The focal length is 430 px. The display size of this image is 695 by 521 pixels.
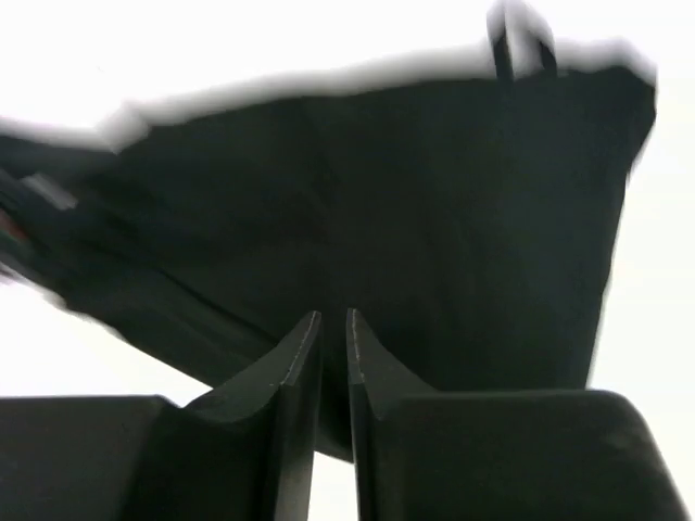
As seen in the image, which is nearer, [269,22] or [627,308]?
[627,308]

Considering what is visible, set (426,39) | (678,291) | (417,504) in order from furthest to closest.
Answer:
1. (426,39)
2. (678,291)
3. (417,504)

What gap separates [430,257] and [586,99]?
5.69 inches

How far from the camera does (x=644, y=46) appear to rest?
244mm

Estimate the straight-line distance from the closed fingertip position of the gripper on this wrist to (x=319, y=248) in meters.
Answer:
0.191

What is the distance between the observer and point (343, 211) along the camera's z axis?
0.333m

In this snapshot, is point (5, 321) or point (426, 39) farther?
point (5, 321)

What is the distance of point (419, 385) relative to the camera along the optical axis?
0.084 m

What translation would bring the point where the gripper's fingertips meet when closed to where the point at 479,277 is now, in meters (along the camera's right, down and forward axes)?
(0.098, -0.009, 0.158)

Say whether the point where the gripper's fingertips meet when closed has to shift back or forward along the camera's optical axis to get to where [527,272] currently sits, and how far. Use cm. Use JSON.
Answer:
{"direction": "forward", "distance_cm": 15.0}

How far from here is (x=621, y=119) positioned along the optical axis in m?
0.265

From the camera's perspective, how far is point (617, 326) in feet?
0.849

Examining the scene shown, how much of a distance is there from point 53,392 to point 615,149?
59.4cm

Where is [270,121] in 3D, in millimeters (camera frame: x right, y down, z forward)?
(-63, -115, 344)

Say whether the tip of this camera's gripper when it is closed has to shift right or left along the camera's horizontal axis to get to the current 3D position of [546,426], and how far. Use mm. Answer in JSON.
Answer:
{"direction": "right", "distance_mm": 20}

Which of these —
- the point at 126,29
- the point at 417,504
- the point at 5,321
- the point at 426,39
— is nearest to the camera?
the point at 417,504

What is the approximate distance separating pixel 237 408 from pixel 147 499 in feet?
0.115

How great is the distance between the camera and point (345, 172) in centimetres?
32.9

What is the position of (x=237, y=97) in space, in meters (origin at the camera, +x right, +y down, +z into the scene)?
(-0.093, -0.138, 0.353)

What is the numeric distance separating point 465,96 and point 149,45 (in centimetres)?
29.5

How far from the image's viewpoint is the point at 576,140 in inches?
11.14

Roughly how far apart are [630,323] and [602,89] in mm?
146

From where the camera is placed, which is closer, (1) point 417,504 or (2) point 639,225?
(1) point 417,504

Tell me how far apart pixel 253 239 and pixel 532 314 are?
8.61 inches

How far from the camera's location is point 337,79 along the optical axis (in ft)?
1.058

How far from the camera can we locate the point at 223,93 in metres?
0.360

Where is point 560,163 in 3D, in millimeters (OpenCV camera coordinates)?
(142, -68, 287)
